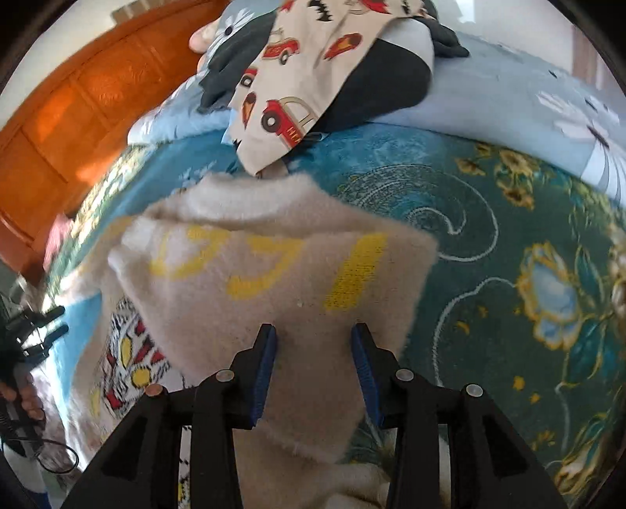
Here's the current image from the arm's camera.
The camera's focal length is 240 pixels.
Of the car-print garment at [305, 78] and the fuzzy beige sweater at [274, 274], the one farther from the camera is the car-print garment.
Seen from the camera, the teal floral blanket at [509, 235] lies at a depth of 137 mm.
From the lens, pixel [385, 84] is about 187 mm away.
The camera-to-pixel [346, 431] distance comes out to 101 mm.
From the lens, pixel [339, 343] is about 114 mm away.
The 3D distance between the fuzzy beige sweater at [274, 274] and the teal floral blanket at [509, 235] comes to 174 mm.
